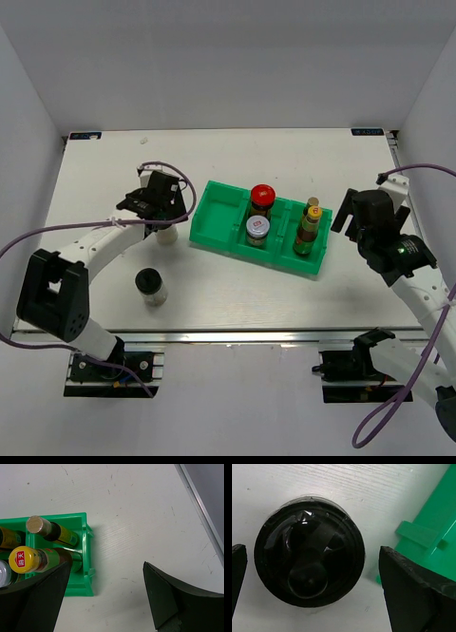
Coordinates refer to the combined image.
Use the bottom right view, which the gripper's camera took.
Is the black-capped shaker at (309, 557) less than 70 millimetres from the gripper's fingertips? Yes
